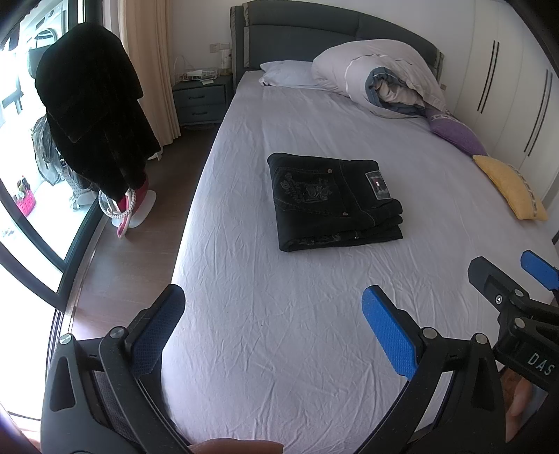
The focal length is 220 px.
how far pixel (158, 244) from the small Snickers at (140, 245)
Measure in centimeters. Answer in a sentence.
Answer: This photo doesn't show any small Snickers.
